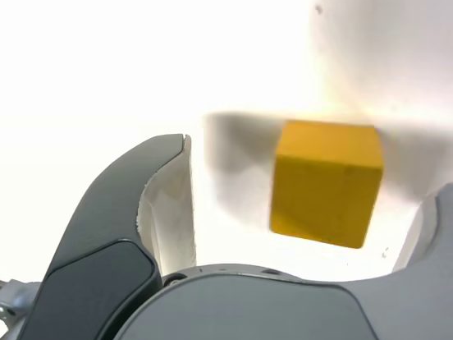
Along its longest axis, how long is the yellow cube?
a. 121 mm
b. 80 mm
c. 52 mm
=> c
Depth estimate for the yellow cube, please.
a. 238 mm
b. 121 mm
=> b
